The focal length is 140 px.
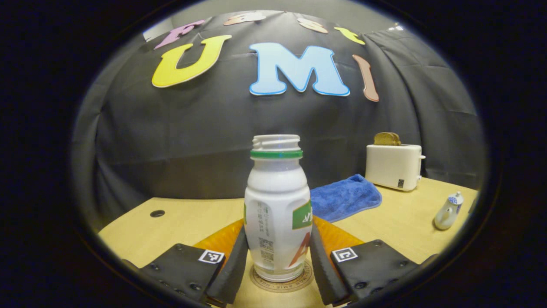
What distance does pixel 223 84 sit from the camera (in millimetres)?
378

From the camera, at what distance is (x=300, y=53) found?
40.6 cm

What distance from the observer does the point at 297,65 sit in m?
0.407

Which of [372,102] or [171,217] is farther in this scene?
[372,102]

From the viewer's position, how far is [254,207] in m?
0.088

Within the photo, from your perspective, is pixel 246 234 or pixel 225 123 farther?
pixel 225 123

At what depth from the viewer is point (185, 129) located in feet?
1.219

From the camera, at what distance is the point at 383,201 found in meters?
0.289

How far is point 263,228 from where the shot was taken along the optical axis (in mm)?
85

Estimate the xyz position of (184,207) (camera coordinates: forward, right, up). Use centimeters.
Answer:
(34.6, -28.7, -19.3)

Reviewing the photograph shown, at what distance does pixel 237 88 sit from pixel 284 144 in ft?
1.300

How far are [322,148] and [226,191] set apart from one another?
36.2 cm

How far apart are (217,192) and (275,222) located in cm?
39.6

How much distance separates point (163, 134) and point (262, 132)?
1.128 feet

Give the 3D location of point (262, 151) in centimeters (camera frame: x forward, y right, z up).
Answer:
(9.0, -0.7, 0.2)

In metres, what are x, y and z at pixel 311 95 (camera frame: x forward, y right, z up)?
(0.429, 0.131, 0.232)

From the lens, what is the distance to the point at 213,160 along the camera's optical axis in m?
0.399

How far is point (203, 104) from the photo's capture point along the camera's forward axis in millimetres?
374

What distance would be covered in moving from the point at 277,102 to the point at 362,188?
15.26 inches

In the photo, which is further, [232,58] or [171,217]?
[232,58]

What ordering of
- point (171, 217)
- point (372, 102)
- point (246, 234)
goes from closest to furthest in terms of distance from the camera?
point (246, 234), point (171, 217), point (372, 102)

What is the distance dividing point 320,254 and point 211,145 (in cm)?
40.9

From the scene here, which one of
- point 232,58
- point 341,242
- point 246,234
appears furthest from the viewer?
point 232,58
